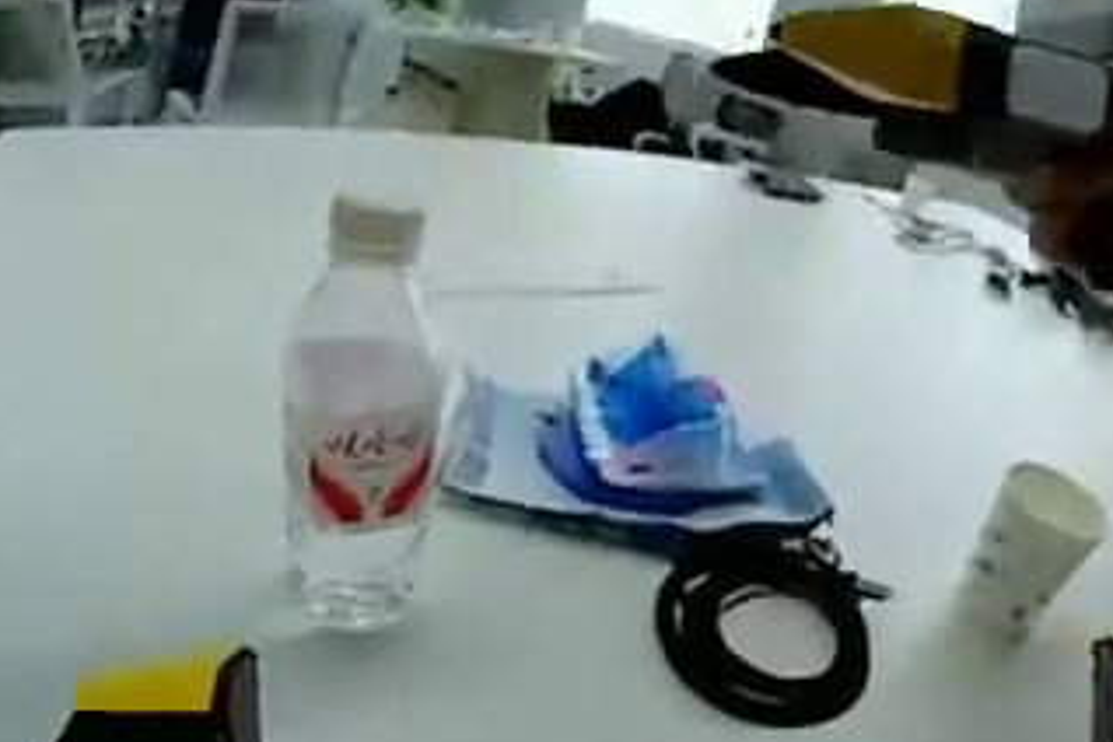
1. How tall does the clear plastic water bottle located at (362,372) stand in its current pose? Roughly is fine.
17 cm
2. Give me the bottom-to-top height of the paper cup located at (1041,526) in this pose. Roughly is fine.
8 cm
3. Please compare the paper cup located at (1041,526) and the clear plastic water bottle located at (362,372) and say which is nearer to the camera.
the clear plastic water bottle
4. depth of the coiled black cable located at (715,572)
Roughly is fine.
36 cm
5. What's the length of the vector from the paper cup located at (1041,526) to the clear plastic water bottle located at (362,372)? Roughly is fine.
32 cm
